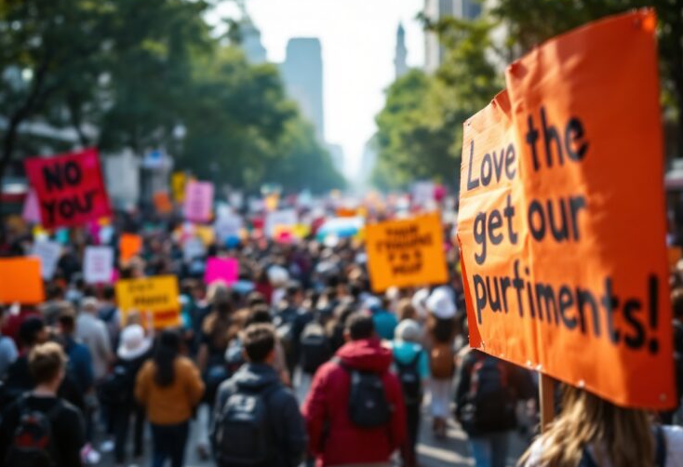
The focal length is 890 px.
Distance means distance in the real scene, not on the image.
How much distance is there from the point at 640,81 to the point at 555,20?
17.5 metres

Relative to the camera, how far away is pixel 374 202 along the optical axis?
196ft

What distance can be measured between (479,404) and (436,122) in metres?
37.7

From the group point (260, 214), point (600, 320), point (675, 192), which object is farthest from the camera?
point (260, 214)

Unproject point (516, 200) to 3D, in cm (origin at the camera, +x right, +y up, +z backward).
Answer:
(57, 11, -289)

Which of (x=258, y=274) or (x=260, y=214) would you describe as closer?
(x=258, y=274)

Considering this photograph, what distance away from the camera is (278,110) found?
57.8 metres

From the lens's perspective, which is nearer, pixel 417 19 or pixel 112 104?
pixel 417 19

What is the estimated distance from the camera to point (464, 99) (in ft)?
94.1

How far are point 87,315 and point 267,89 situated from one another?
49.3 meters

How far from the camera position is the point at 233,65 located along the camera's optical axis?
57.4m

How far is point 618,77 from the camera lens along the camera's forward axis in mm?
2201

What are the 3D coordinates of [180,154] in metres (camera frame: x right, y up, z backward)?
(-10.35, 5.07, -57.69)

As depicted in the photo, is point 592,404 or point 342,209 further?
point 342,209

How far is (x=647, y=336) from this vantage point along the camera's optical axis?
7.02 ft

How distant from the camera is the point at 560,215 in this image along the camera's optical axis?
2.48m

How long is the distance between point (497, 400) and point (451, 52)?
22568mm

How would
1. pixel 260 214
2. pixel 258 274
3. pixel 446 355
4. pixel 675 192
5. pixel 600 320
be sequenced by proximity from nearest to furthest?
pixel 600 320, pixel 446 355, pixel 258 274, pixel 675 192, pixel 260 214

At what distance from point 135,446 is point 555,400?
16.3ft

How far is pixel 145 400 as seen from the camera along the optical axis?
7.19 m

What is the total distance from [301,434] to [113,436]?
4822mm

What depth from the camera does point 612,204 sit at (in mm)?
2213

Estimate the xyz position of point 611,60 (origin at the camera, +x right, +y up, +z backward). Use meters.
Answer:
(0.67, 0.43, -2.22)
